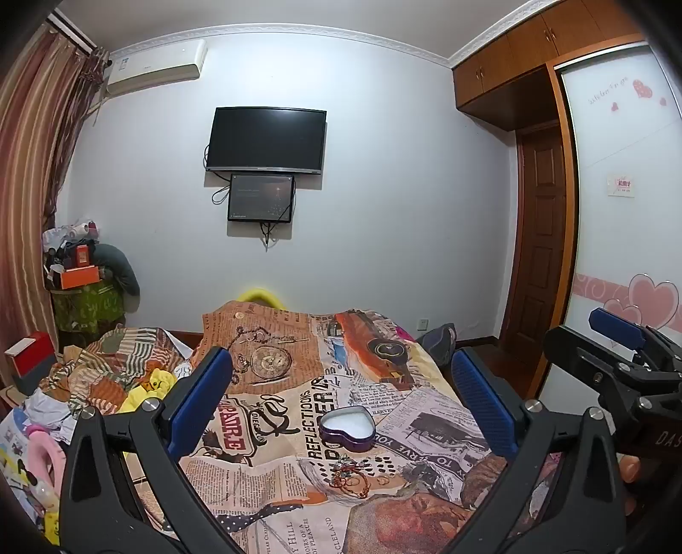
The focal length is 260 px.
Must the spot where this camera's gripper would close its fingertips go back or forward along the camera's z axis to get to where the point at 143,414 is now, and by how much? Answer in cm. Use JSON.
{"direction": "back", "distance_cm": 7.5}

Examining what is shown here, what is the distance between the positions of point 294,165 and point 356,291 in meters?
0.912

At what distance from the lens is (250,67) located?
1.309m

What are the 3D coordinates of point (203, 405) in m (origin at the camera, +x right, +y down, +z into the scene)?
(-0.050, 0.048, 0.077)

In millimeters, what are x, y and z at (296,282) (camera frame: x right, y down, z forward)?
(-293, 51, 1662)

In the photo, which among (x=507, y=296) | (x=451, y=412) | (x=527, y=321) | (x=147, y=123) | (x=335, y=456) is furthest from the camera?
(x=507, y=296)

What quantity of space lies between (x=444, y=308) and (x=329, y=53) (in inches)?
84.88

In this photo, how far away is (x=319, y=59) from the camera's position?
1.395m

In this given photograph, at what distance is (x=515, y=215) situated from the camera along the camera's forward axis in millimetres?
1903

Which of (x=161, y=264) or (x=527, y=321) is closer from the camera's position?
(x=161, y=264)

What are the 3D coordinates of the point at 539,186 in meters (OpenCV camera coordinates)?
(1.609, -0.718, 1.590)

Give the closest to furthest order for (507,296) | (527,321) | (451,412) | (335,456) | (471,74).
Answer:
(335,456), (451,412), (471,74), (527,321), (507,296)

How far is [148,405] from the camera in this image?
6.0cm

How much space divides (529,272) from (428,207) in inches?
40.63

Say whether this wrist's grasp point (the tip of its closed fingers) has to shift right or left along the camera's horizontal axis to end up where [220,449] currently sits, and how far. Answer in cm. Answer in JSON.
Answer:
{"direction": "left", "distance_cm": 19.8}

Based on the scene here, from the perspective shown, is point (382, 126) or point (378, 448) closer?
point (378, 448)

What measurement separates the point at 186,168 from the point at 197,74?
2.360 feet

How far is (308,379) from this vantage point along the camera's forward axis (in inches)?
27.15

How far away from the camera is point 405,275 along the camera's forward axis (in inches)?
71.79

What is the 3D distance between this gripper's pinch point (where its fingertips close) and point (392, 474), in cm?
33.0

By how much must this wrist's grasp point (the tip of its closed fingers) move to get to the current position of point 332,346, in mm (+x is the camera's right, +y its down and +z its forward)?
(-32, 209, 743)

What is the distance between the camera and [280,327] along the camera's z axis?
869 millimetres

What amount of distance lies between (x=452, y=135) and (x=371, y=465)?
6.951ft

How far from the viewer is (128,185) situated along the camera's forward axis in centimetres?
126.5

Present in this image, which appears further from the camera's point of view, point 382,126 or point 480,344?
point 480,344

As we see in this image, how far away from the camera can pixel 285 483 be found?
0.865 feet

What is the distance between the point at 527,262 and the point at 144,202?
2.908 m
